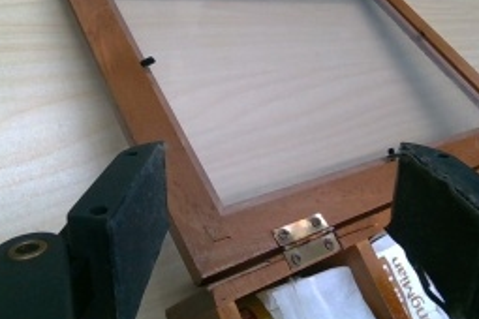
[request] gripper aperture needed for the brass hinge near 307,241?
[reply] Side to side, the width of the brass hinge near 307,241 is about 1.5cm.
